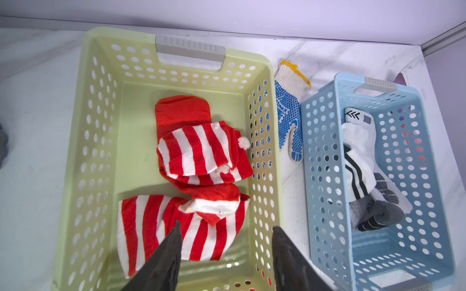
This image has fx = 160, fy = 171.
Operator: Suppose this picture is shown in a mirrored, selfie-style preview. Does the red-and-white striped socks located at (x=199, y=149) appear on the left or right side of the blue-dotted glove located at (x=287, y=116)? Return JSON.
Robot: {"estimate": "right"}
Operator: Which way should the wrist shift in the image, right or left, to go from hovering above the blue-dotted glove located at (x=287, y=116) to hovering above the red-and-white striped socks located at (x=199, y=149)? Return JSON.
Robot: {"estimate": "left"}
